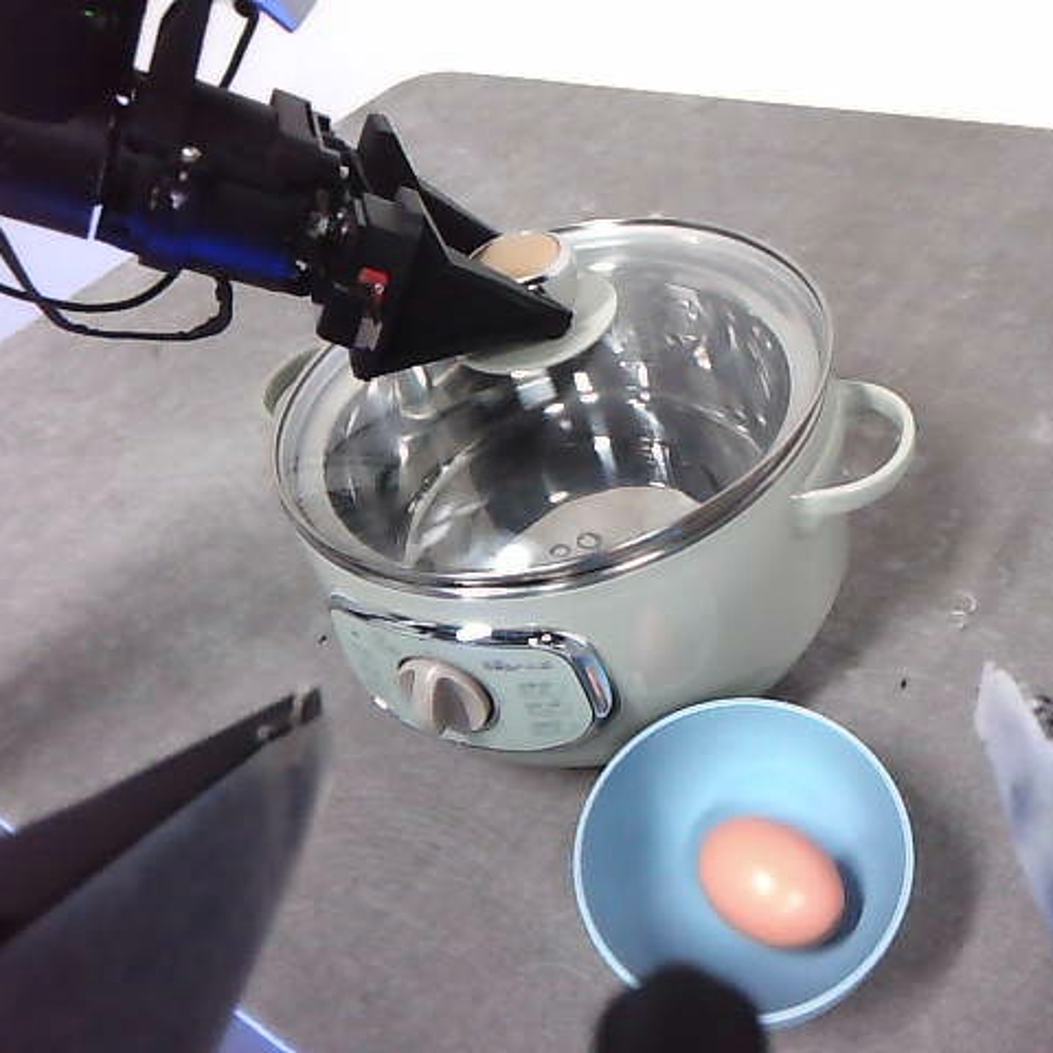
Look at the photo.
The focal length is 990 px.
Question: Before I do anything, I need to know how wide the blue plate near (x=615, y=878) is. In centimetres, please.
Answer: roughly 12.2 centimetres

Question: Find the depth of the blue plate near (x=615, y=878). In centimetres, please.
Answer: roughly 37.2 centimetres

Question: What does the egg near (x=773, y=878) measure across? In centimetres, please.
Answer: roughly 5.5 centimetres

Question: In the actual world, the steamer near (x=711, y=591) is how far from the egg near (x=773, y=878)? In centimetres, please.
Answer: roughly 10.6 centimetres

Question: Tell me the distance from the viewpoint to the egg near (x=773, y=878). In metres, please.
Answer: roughly 0.359 metres

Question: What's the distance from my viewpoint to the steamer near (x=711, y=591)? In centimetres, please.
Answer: roughly 36.8 centimetres

